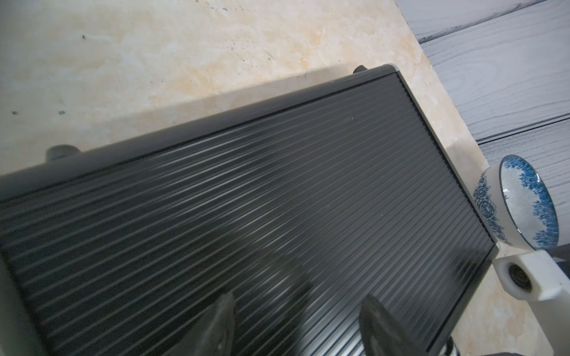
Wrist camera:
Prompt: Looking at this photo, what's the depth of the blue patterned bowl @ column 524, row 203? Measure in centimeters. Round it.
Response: 28 cm

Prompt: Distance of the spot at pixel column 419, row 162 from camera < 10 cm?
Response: No

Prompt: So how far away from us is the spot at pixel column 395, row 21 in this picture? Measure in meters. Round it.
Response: 0.35 m

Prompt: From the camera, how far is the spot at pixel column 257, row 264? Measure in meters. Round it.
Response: 0.11 m

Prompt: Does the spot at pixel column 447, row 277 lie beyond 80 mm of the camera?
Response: Yes

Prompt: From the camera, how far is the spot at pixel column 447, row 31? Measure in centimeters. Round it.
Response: 35 cm

